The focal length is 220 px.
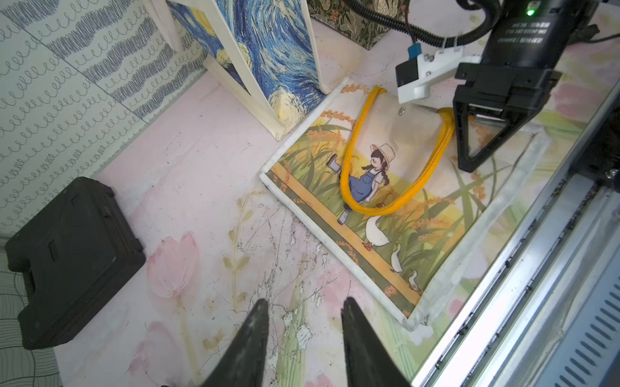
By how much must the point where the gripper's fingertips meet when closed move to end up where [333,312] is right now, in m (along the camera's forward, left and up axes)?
(0.217, -0.040, -0.116)

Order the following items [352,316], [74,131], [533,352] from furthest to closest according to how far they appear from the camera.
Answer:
[74,131], [533,352], [352,316]

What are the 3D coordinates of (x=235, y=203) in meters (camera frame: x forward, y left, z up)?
(0.413, 0.133, -0.027)

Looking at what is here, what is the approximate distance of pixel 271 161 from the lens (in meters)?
0.428

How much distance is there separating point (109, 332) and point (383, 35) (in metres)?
0.758

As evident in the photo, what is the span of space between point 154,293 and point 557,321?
0.582 meters

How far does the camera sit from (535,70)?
167 mm

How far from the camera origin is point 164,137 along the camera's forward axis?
20.51 inches

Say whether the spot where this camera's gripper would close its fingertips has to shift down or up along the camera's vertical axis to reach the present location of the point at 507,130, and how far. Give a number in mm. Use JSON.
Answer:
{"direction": "up", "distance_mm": 102}

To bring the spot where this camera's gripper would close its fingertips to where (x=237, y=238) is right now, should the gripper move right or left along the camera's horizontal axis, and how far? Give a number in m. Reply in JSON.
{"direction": "left", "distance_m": 0.122}

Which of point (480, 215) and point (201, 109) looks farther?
point (201, 109)

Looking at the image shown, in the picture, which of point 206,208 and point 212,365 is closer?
point 212,365

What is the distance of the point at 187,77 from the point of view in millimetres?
584

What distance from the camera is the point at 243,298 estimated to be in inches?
13.68

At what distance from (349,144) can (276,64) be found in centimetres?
17.9

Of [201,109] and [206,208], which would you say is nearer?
[206,208]

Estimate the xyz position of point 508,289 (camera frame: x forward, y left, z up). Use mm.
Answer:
(279, -260, -123)

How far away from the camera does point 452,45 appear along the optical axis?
0.238m

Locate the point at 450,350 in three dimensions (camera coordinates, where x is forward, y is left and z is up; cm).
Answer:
(27.1, -18.1, -19.0)

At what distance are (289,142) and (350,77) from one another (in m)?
0.187

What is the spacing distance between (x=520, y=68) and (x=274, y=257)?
35.1cm

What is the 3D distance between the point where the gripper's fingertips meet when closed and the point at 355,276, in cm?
25.1

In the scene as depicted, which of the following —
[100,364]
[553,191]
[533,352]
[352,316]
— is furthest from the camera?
[100,364]

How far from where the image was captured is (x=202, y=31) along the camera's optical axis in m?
0.336

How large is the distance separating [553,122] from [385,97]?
256 mm

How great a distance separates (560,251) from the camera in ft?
0.921

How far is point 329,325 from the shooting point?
30.7cm
